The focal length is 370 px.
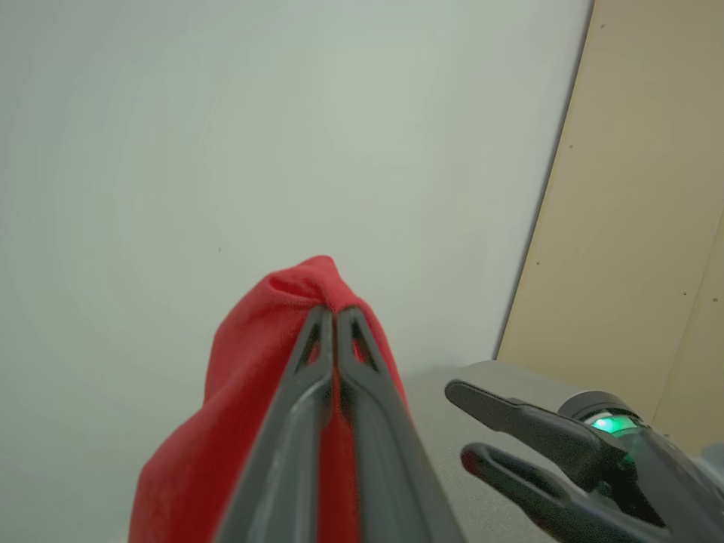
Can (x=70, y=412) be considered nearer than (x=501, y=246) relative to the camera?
Yes

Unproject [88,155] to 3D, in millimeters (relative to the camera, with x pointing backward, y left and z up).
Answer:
(-437, 348, 149)

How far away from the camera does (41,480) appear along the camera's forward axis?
0.456 m

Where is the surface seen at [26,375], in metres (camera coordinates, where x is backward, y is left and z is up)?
(-0.423, 0.438, -0.136)

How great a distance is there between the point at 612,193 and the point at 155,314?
4.233 feet

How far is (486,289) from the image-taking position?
1.449 metres

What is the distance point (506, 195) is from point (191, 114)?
3.963ft

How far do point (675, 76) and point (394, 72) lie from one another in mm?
817

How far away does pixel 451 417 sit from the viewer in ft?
2.335

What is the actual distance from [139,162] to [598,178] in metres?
1.264

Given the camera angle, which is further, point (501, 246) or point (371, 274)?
point (501, 246)

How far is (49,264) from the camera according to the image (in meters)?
0.425

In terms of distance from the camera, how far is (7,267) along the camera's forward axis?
392 millimetres

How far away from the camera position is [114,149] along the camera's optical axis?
1.504 ft

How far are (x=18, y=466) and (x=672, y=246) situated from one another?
1.554 metres

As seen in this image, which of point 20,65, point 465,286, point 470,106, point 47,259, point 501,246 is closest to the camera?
point 20,65

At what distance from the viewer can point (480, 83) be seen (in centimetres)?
111.2

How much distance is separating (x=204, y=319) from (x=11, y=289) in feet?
0.876

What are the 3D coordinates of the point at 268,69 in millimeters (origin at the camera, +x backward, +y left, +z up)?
(-605, 155, 335)

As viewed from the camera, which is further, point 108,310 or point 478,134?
point 478,134

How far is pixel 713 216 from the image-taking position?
1.066 m

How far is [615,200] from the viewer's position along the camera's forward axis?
3.891 feet

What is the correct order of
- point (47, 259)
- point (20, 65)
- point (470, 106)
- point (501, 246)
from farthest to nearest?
1. point (501, 246)
2. point (470, 106)
3. point (47, 259)
4. point (20, 65)
